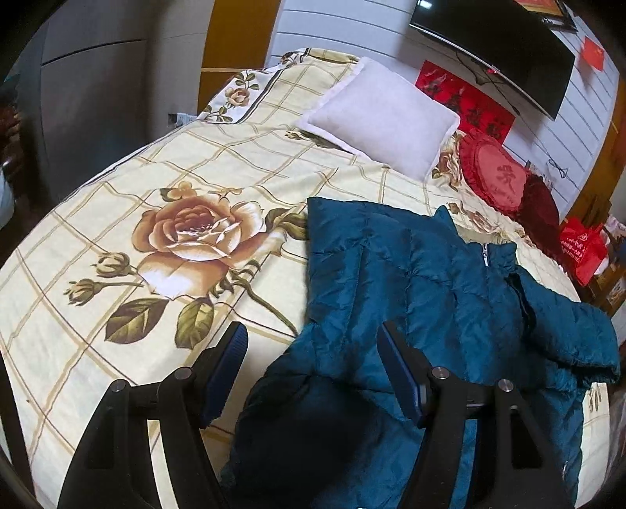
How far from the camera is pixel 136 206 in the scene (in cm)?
25.7

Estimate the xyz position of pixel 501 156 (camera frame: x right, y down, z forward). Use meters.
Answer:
(0.829, -0.467, 0.737)

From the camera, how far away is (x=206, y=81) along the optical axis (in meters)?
0.82

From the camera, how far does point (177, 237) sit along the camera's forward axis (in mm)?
243

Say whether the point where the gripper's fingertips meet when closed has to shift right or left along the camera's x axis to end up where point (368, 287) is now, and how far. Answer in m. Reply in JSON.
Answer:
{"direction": "right", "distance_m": 0.045}

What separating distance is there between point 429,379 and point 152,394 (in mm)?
99

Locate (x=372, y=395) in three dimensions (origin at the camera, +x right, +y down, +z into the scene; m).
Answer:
(0.043, 0.097, 0.154)

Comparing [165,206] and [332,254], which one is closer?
[332,254]

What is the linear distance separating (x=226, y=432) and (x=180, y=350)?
0.240ft

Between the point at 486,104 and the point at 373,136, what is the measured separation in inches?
27.59

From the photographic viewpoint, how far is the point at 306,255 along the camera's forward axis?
0.896ft

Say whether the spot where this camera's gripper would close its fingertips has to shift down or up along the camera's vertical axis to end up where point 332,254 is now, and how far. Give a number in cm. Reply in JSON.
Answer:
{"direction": "up", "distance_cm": 4.2}

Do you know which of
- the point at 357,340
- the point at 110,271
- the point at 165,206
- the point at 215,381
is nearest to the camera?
the point at 215,381

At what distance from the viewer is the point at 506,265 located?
0.32m

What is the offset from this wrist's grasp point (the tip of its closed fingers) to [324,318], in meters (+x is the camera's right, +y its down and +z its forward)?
(0.009, 0.006, 0.043)

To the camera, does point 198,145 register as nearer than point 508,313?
No

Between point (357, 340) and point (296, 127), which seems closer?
point (357, 340)

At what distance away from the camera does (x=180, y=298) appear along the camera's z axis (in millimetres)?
197

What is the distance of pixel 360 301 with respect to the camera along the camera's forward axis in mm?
183

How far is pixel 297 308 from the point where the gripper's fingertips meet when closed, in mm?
94

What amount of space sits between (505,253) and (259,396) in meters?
0.42

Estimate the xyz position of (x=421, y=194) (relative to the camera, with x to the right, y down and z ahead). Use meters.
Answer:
(0.250, -0.158, 0.499)

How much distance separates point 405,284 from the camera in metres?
0.21

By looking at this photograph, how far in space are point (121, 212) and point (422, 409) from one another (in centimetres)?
36.4

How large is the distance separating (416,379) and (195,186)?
0.35 metres

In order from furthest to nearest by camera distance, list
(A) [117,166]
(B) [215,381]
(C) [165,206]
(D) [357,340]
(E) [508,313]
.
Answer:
(A) [117,166]
(C) [165,206]
(E) [508,313]
(D) [357,340]
(B) [215,381]

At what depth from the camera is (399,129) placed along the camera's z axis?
1.807 feet
